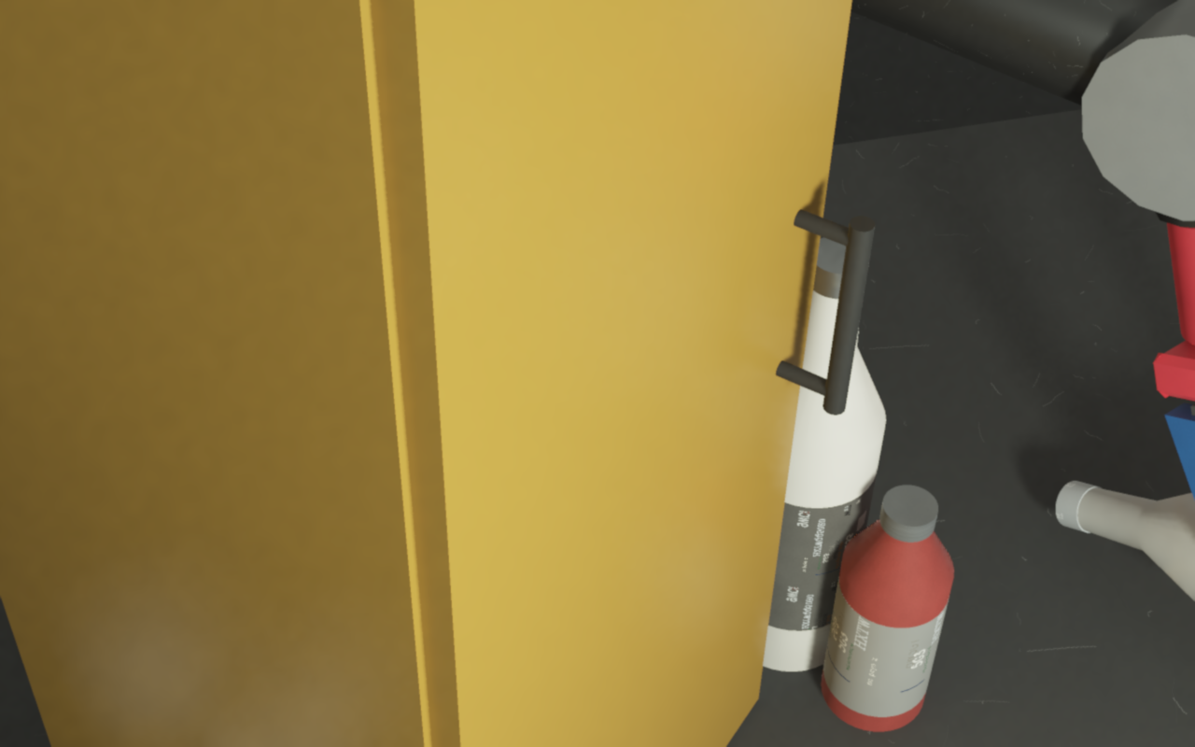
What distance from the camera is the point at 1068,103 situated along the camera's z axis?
2.834 m

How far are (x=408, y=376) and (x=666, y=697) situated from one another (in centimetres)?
39.7

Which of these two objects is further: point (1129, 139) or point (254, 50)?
point (1129, 139)

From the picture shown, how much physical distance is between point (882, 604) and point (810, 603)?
72 mm

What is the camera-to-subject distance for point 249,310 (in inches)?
22.75

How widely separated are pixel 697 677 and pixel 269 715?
0.886 ft

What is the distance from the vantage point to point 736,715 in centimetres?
105.5

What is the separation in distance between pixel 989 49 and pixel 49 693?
0.572 meters

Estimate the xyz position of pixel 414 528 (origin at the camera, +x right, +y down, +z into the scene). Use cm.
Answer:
(-6.2, 5.2, 61.3)

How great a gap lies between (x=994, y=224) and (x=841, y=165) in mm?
134

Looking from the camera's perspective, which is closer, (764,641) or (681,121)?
(681,121)

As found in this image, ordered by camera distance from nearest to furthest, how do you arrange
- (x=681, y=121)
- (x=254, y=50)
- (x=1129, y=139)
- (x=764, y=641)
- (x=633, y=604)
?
(x=254, y=50), (x=681, y=121), (x=633, y=604), (x=1129, y=139), (x=764, y=641)

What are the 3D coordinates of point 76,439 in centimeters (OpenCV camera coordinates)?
(-20.1, 2.5, 69.8)

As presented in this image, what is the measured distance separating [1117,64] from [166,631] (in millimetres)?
532

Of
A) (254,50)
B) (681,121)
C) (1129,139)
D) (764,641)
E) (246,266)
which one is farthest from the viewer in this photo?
(764,641)

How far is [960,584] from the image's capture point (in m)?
1.156

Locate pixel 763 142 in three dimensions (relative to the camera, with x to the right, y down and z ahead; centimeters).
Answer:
(6.6, -9.2, 72.0)

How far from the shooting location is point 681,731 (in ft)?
3.158

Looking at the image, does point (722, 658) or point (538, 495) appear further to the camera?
point (722, 658)

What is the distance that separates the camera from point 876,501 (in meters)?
1.205

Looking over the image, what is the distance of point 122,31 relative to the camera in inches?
20.68

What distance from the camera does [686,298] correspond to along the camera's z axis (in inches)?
28.08

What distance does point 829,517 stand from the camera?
1007mm
